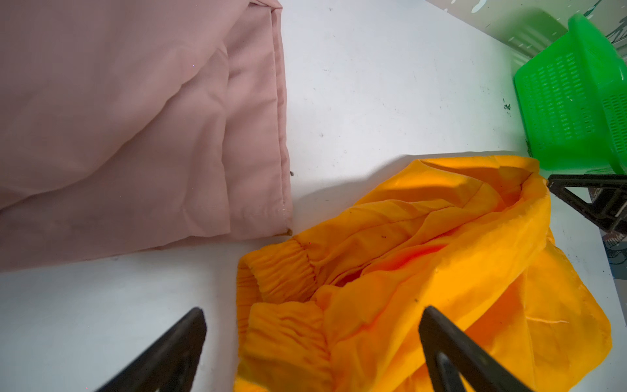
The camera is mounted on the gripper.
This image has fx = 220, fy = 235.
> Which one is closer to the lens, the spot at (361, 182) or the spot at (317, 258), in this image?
The spot at (317, 258)
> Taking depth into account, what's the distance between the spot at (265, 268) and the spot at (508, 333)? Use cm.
22.1 centimetres
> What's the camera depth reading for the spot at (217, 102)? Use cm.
14.8 centimetres
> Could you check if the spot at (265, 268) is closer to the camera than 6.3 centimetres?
No
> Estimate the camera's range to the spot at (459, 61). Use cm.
35.9 centimetres
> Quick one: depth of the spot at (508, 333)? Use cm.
19.5 centimetres
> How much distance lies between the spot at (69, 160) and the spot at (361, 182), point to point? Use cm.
19.7 centimetres
